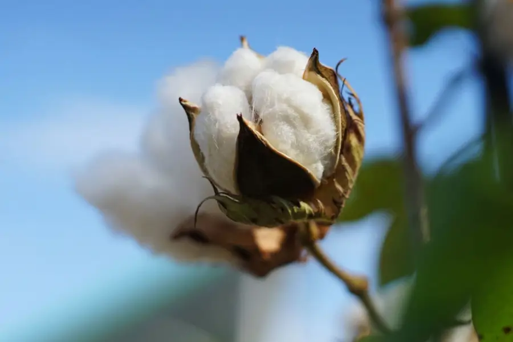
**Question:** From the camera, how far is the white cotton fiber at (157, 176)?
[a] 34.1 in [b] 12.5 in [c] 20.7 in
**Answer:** [b] 12.5 in

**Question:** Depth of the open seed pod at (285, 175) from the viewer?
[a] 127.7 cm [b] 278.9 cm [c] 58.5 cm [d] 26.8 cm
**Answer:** [d] 26.8 cm

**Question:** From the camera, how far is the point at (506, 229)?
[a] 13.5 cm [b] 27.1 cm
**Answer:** [b] 27.1 cm

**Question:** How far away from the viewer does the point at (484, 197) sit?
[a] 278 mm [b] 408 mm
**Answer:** [a] 278 mm

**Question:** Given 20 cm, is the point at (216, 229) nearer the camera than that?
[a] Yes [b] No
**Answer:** [b] No

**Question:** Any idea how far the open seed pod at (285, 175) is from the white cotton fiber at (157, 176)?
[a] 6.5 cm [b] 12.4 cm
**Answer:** [a] 6.5 cm

